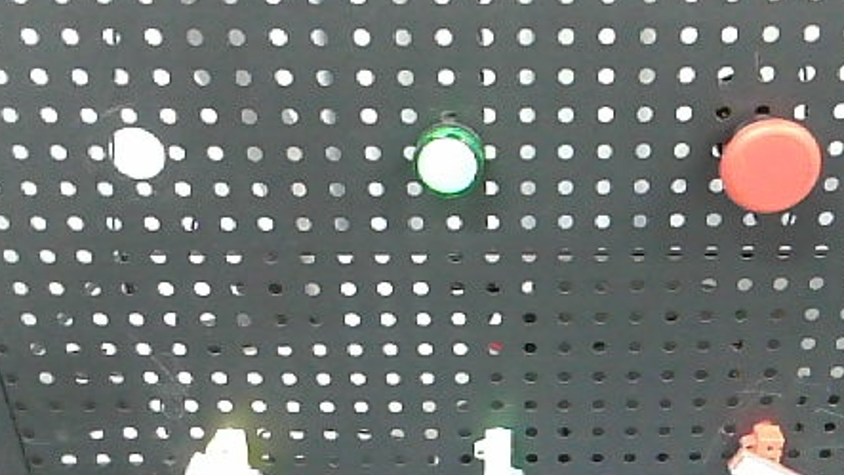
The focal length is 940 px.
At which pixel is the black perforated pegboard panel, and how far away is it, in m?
(448, 250), 0.403 m
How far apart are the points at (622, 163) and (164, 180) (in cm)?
19.0
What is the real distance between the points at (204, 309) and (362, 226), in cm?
8.6
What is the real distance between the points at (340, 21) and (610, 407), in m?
0.21
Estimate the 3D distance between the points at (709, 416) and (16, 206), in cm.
31.8
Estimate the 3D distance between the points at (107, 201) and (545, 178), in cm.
18.4
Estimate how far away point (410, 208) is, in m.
0.39
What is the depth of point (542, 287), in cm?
41.1
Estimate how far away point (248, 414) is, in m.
0.44
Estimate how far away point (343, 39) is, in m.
0.36
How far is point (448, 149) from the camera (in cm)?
36.9
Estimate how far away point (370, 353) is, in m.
0.42
